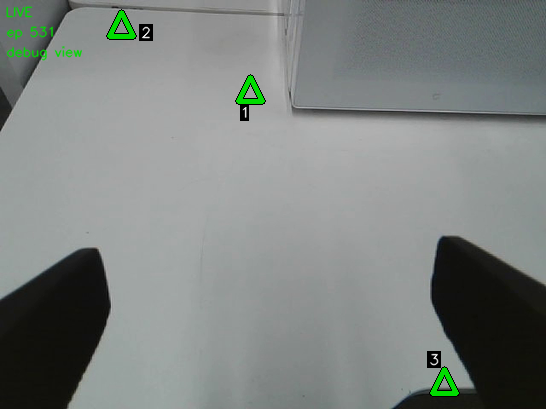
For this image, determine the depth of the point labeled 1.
Approximately 0.564 m.
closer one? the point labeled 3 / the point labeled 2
Pretty sure it's the point labeled 3.
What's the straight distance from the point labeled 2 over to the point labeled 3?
Somewhere around 0.625 m.
